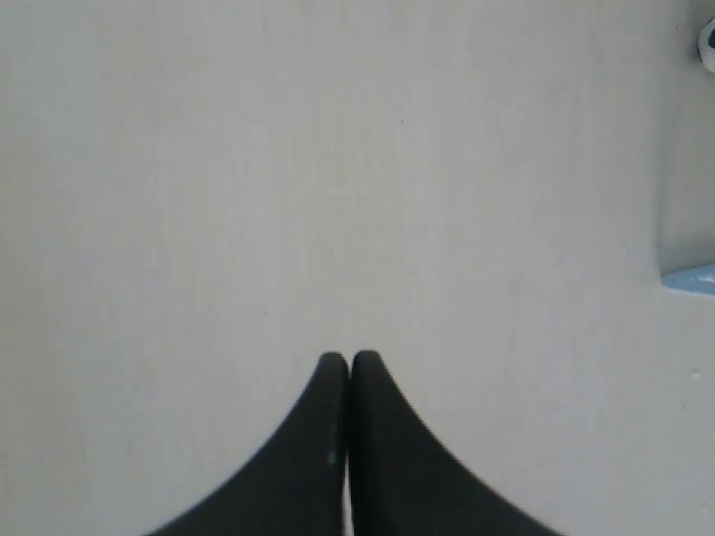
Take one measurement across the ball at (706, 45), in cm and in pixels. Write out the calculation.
True span ~ 2.4 cm
Edges: (706, 24), (706, 68)
Span in the image = 68 - 24 = 44 px
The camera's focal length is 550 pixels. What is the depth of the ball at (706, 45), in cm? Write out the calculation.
Distance from the camera = focal length * true span / span in the image = 550 * 2.4 / 44 = 30.0 cm
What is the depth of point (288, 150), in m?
0.21
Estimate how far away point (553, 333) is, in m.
0.28
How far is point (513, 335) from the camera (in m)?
0.27
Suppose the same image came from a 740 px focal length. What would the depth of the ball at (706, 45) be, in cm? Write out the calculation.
Distance from the camera = focal length * true span / span in the image = 740 * 2.4 / 44 = 40.4 cm
